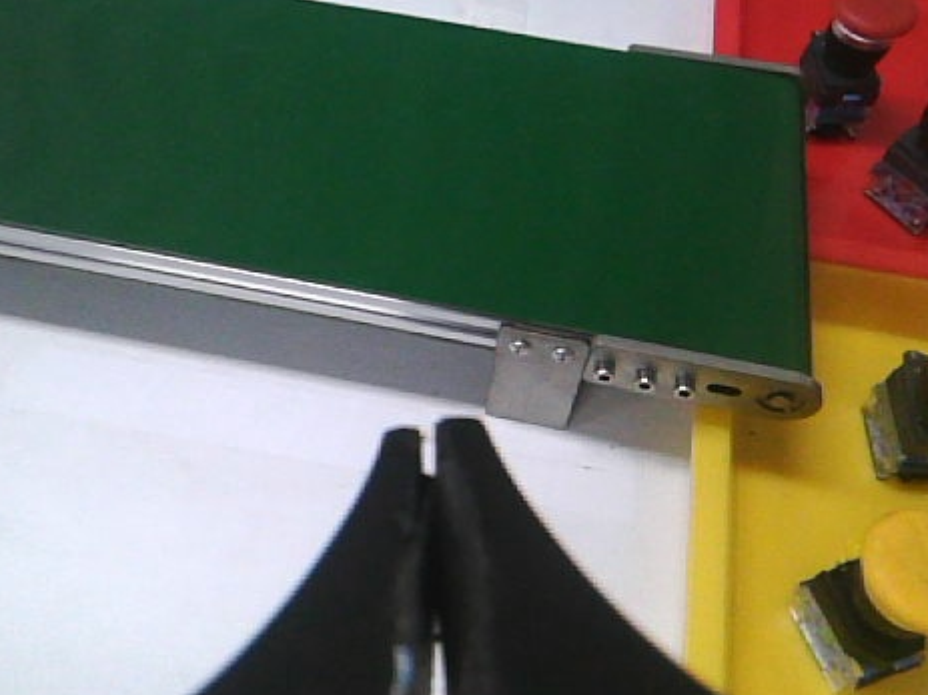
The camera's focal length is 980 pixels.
Q1. A horizontal line sweeps down the photo from the top edge. Which of the yellow button at pixel (926, 575) or the red button at pixel (874, 9) does it touch first?
A1. the red button

Q2. If the yellow button at pixel (926, 575) were pushed directly toward the centre of the photo, which way would it move in the image, right or left?
A2. left

Q3. Subtracting the camera distance of the yellow button at pixel (926, 575) from that of the red button at pixel (874, 9), is the result negative or positive?
A3. positive

Q4. In a per-half count of items, which half's total, right or left, does the red button at pixel (874, 9) add to?
A4. right

